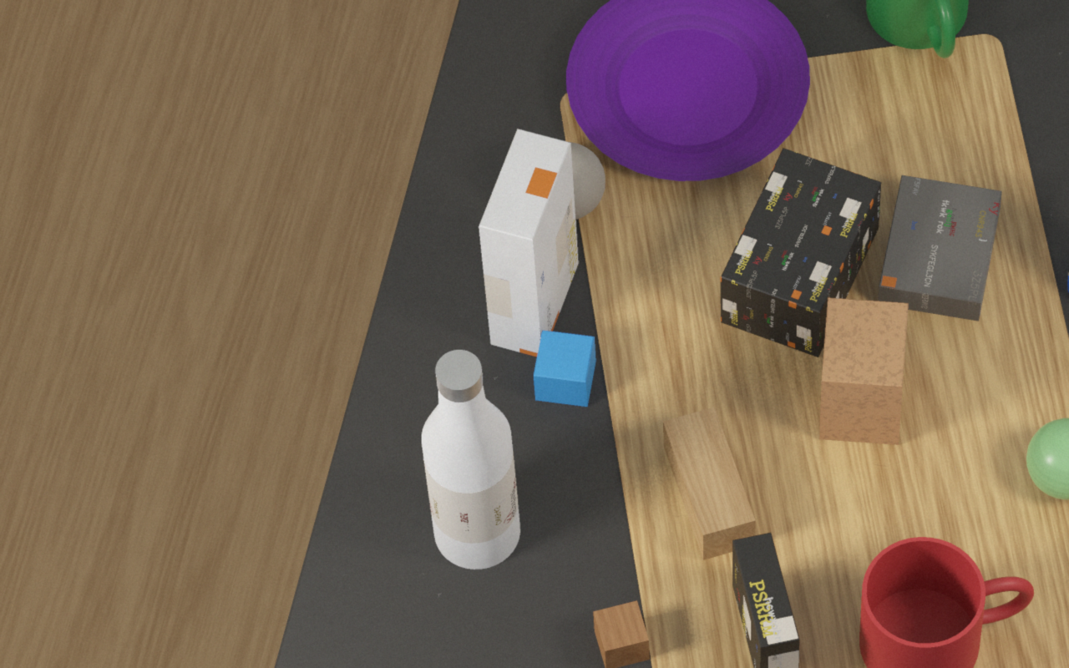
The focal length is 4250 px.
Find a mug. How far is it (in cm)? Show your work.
Pixel: (929, 605)
Opposite edges: (861, 602), (1030, 602)
Apparent size = 1030 − 861 = 169 px
Actual size ≈ 11.4 cm
Distance = focal length × actual size / apparent size = 4250 × 11.4 / 169 = 286.7 cm
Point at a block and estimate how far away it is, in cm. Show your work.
Pixel: (708, 482)
Opposite edges: (685, 415), (732, 548)
Apparent size = √((732 − 685)² + (548 − 415)²) = 141 px
Actual size ≈ 9.9 cm
Distance = focal length × actual size / apparent size = 4250 × 9.9 / 141 = 298.4 cm
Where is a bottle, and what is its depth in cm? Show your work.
Pixel: (469, 468)
Opposite edges: (424, 464), (513, 453)
Apparent size = √((513 − 424)² + (464 − 453)²) = 90 px
Actual size ≈ 6.0 cm
Distance = focal length × actual size / apparent size = 4250 × 6.0 / 90 = 283.3 cm
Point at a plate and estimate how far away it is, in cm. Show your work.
Pixel: (687, 84)
Opposite edges: (567, 90), (808, 90)
Apparent size = 808 − 567 = 241 px
Actual size ≈ 17.7 cm
Distance = focal length × actual size / apparent size = 4250 × 17.7 / 241 = 312.1 cm
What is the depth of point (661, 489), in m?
2.971
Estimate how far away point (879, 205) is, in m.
3.036
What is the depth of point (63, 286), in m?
4.087
